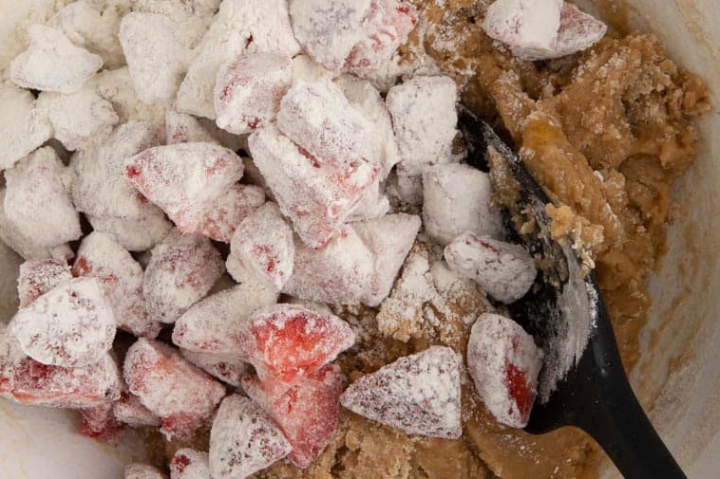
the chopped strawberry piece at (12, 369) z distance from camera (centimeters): 35.0
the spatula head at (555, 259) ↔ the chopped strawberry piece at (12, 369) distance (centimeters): 13.8
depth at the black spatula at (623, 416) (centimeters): 33.1
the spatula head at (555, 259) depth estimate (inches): 14.2
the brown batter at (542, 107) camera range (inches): 14.6
